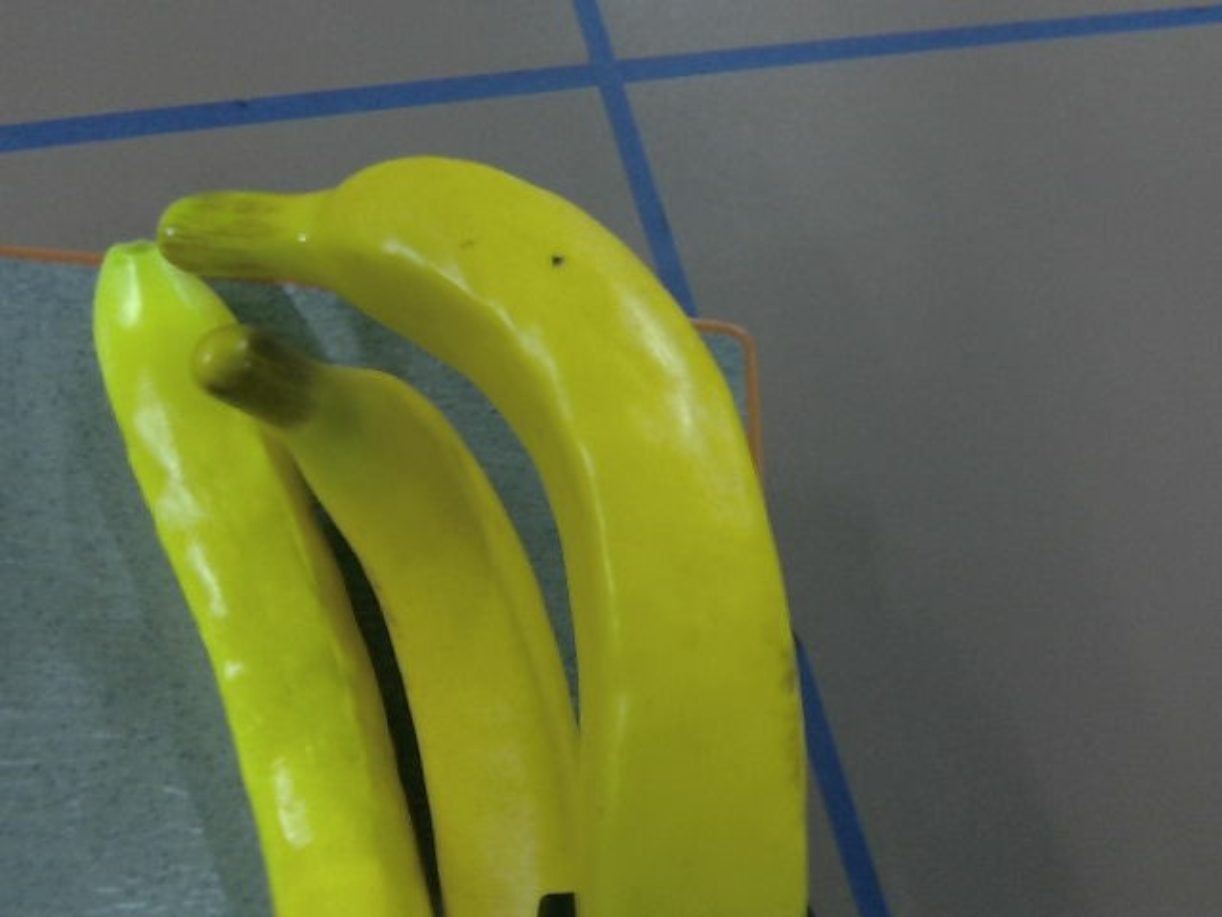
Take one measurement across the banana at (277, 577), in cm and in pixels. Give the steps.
Physical span: about 3.4 cm
Edges: (189, 607), (332, 560)
Apparent span = sqrt((332 - 189)^2 + (607 - 560)^2) = 151 px
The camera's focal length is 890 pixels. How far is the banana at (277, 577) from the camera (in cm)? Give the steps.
Depth = focal length * physical span / apparent span = 890 * 3.4 / 151 = 20.0 cm
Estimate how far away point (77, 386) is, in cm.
22.2
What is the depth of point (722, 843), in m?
0.12
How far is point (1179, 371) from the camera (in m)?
0.37
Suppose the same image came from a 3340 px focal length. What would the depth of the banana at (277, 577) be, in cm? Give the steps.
Depth = focal length * physical span / apparent span = 3340 * 3.4 / 151 = 75.2 cm
